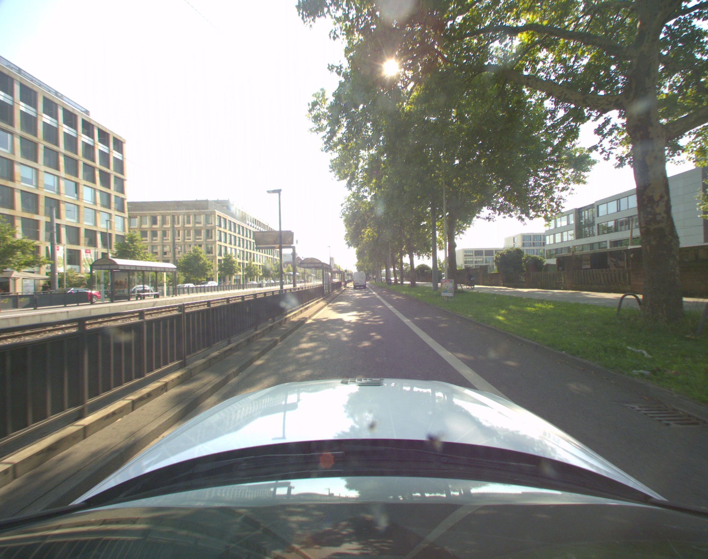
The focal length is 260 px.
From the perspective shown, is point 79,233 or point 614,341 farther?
point 79,233

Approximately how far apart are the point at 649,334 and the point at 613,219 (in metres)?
64.4

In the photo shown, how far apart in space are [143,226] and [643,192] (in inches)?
3398

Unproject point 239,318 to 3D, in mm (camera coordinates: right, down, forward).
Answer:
(-2684, 909, 5949)

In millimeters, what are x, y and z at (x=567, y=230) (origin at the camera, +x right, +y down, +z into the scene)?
(49556, -11145, 63057)

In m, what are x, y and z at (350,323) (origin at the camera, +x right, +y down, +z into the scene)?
(-0.31, 1.55, 9.20)

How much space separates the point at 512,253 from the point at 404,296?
15.0 metres

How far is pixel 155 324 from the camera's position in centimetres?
743

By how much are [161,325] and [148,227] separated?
251 ft

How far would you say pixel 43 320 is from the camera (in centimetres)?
1119

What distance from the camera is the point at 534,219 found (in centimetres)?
1823

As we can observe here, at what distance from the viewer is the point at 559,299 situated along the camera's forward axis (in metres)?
13.6

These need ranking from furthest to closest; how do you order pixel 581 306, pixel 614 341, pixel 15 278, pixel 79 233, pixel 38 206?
1. pixel 79 233
2. pixel 38 206
3. pixel 15 278
4. pixel 581 306
5. pixel 614 341

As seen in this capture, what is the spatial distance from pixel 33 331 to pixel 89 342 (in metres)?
8.05

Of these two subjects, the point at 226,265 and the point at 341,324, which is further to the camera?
the point at 226,265

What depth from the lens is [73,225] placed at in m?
43.1

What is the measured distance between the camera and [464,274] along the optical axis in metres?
39.3

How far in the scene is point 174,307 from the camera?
1786 cm

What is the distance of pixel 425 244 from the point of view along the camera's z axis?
138 feet

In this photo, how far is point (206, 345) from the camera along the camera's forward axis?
15.1ft

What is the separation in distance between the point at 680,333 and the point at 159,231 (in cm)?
8379

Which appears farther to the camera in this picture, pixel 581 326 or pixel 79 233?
pixel 79 233

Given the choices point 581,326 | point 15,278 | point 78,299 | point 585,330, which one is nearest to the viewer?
point 585,330
